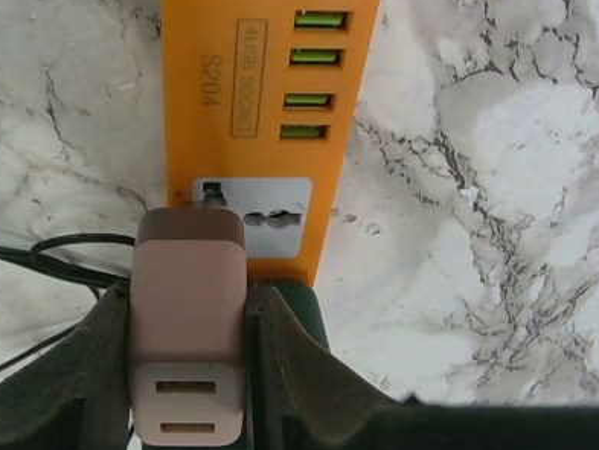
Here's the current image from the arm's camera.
**What's the actual width across the dusty-pink rectangular charger plug?
A. 0.5cm
B. 2.4cm
C. 1.1cm
D. 5.2cm**
B

**how long is the dusty-pink rectangular charger plug actually, not in the image
A. 3.6cm
B. 8.6cm
C. 5.6cm
D. 2.3cm**
C

**Quick one: depth of the dusty-pink rectangular charger plug?
A. 6.4cm
B. 13.3cm**
B

